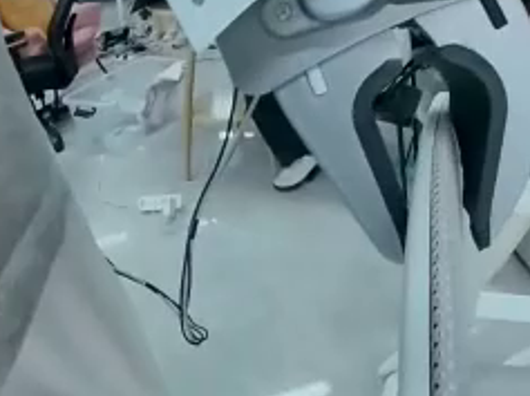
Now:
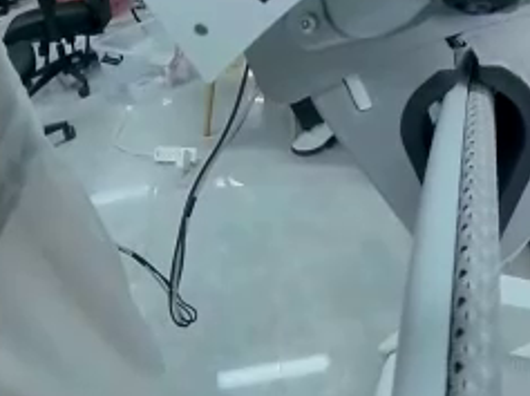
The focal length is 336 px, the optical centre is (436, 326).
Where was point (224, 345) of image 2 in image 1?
[235, 386]
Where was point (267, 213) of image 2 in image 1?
[258, 252]
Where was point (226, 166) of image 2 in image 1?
[213, 209]
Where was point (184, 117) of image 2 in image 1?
[163, 164]
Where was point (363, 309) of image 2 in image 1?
[365, 336]
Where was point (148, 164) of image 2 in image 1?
[134, 214]
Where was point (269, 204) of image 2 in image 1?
[259, 243]
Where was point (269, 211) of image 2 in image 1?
[260, 249]
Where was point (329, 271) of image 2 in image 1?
[327, 302]
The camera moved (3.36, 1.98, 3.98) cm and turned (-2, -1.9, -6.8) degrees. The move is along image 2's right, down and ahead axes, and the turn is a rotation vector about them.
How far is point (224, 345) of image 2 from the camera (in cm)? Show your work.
In image 1: (235, 386)
Lens distortion: too large to triangulate
Estimated depth ≈ 82.4 cm
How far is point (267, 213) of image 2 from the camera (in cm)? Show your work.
In image 1: (258, 252)
Lens distortion: too large to triangulate
Estimated depth ≈ 106.8 cm
